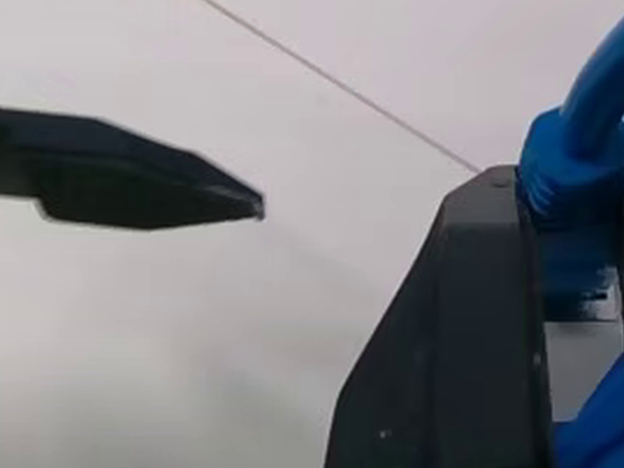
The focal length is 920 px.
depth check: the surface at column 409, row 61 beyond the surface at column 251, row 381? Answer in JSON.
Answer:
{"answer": true}
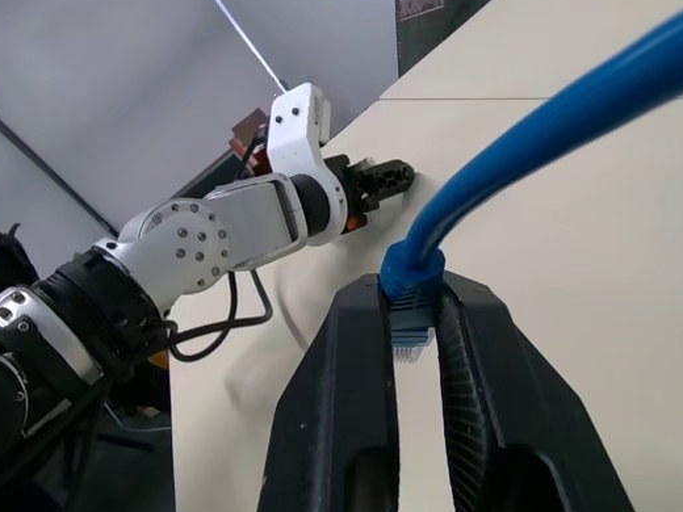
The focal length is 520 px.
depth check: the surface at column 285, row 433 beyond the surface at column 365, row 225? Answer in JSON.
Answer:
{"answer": false}
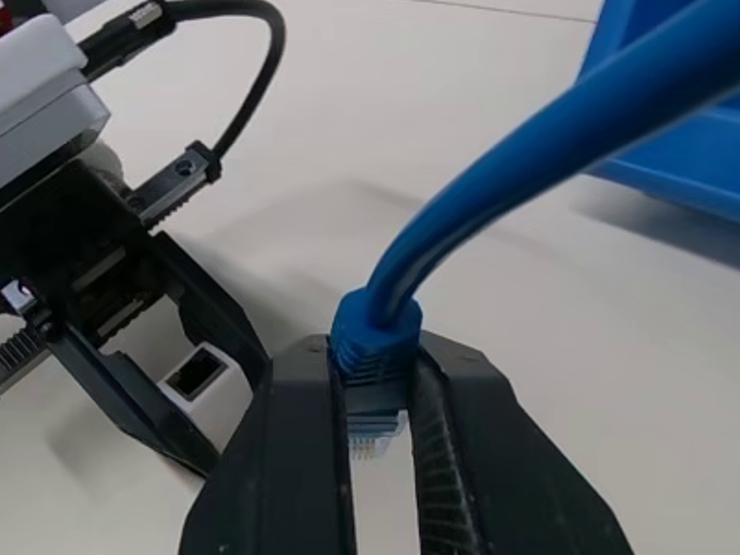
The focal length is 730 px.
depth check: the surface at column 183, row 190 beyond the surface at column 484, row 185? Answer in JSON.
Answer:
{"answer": true}
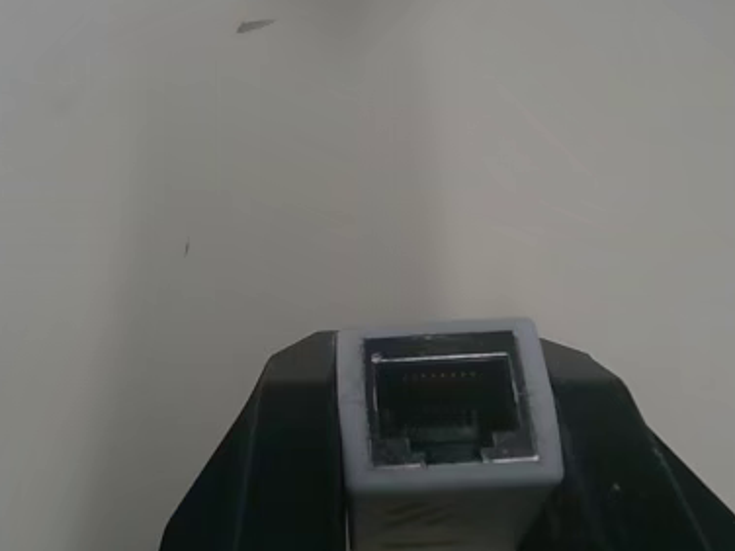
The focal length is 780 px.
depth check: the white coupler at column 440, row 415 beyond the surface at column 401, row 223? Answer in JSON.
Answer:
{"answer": false}
